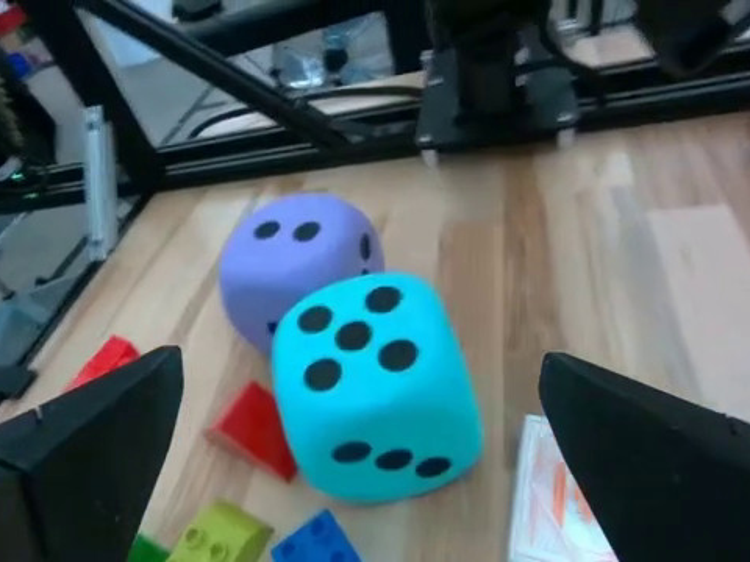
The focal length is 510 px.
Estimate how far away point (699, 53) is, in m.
0.208
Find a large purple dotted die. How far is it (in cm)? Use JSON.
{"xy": [303, 244], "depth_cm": 28.6}
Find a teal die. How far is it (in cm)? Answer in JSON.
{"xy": [372, 381], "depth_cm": 20.4}
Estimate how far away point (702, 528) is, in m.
0.068
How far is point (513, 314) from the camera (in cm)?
30.4
